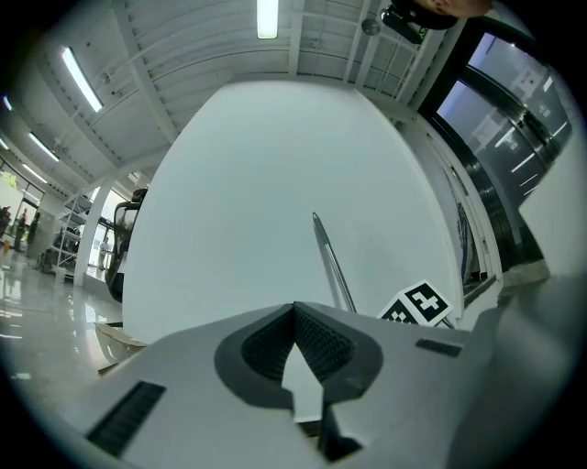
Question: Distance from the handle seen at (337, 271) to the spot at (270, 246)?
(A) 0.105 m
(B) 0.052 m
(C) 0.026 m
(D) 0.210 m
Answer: (D)

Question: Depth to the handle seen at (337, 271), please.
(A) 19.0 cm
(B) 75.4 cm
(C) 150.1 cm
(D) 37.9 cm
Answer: (D)

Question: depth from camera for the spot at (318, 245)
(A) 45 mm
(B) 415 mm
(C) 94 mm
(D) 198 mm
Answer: (B)

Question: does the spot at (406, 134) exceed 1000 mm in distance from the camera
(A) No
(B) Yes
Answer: (B)

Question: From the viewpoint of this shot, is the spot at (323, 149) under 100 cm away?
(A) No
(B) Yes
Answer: (B)

